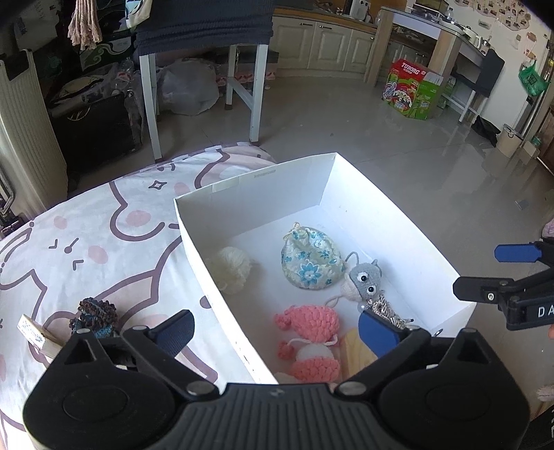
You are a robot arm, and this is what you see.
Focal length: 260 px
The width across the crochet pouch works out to 9.5cm.
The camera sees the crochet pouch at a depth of 36.1cm.
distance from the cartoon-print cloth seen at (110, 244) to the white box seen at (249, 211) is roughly 24.1cm
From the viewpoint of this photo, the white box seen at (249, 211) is 37.9cm away.
